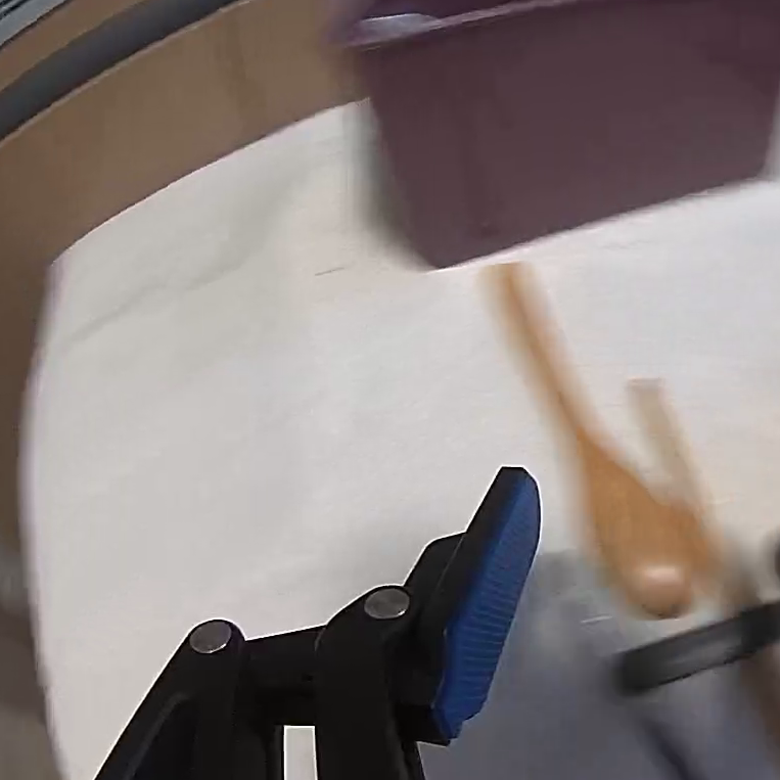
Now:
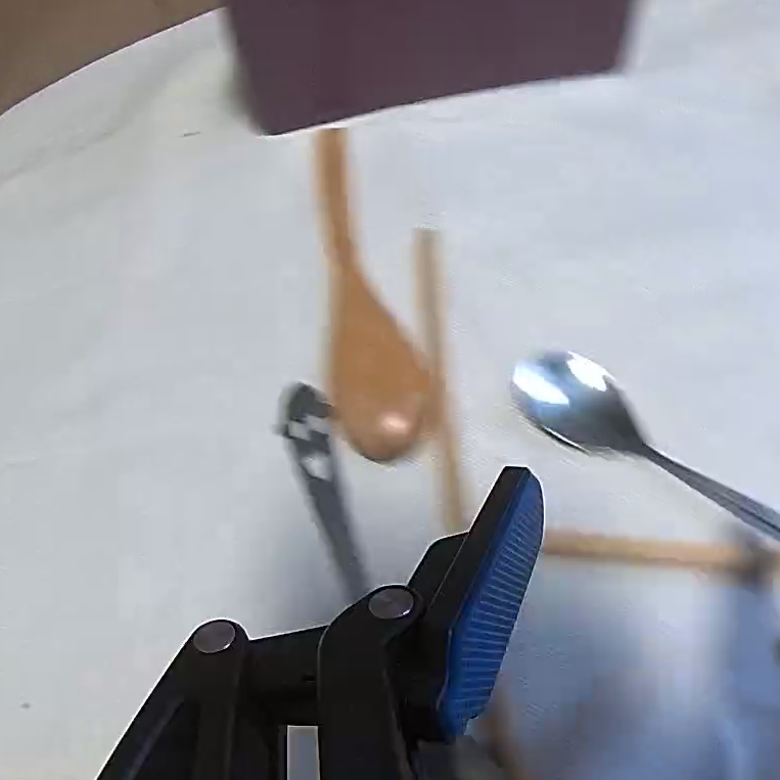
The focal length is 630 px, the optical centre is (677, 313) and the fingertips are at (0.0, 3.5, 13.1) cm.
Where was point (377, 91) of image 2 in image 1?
[546, 220]
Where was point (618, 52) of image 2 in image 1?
[766, 156]
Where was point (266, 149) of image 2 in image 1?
[434, 288]
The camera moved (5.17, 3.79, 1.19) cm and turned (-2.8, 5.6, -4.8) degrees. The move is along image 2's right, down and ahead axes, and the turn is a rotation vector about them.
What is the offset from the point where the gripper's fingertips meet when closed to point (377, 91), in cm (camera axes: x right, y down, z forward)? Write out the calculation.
Match in image 1: (546, 220)
Lens distortion: too large to triangulate
Depth by eye: about 22.9 cm
Right of the camera: about -12.5 cm
Down from the camera: about -9.2 cm
Offset = (right, down, depth) - fingertips = (-12.5, -9.2, 22.9) - (0.0, 3.5, 13.1) = (-12.5, -12.7, 9.8) cm
Is that point where the fingertips would close? no
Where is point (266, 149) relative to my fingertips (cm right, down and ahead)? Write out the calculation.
Match in image 1: (434, 288)
Lens distortion: too large to triangulate
Depth by eye: about 21.3 cm
Right of the camera: about -17.0 cm
Down from the camera: about -6.8 cm
Offset = (right, down, depth) - fingertips = (-17.0, -6.8, 21.3) - (0.0, 3.5, 13.1) = (-17.0, -10.3, 8.2) cm
Is that point where the fingertips would close? no
